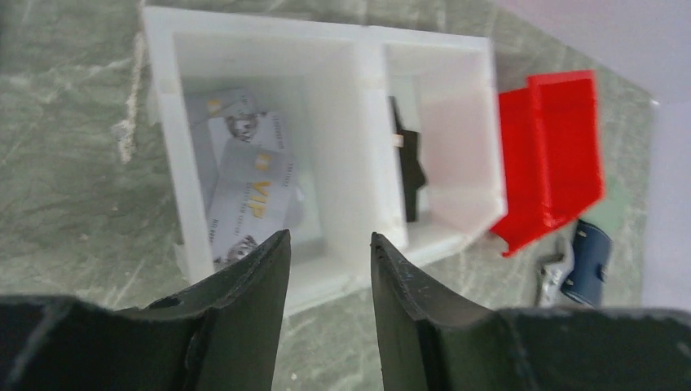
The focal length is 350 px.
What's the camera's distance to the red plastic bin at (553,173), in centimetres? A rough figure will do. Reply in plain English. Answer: Close to 41 cm.
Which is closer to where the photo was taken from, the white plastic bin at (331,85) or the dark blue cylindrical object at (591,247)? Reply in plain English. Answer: Pretty sure it's the white plastic bin.
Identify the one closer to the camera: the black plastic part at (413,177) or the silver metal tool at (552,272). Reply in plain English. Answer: The black plastic part, I think.
